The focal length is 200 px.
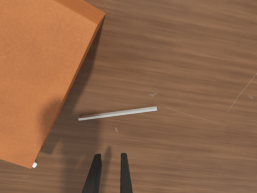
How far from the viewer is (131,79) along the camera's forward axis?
15.6 centimetres

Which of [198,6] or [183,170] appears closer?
[198,6]

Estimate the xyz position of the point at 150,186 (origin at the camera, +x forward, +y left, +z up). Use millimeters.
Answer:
(214, -24, -98)

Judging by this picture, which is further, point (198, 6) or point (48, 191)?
point (48, 191)

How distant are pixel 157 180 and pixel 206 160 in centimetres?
5.5

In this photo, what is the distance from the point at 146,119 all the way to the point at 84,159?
7.3 centimetres

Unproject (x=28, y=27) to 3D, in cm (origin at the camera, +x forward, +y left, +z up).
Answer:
(7.7, 3.9, 2.7)

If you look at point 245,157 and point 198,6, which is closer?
point 198,6

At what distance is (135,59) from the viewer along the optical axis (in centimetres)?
14.9

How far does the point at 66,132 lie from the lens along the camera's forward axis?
0.575 feet

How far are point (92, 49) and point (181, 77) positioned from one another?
0.073 m

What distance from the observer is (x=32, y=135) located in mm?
100

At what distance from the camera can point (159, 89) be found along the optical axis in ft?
0.528

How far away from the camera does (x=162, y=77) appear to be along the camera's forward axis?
0.513ft

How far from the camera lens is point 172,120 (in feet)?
0.576

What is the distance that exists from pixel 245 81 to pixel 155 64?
78mm

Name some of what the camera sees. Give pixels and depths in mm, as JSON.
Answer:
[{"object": "block", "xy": [39, 68], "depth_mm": 85}]

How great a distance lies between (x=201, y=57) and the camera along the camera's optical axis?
0.151m
